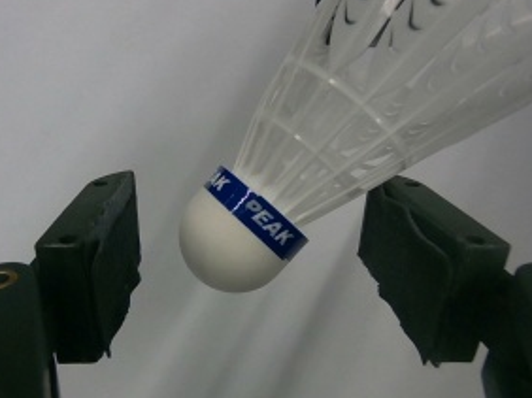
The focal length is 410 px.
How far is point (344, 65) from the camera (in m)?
0.072
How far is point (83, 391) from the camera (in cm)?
15.7
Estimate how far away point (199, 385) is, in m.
0.157
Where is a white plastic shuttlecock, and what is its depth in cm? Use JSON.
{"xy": [412, 65], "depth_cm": 7.8}
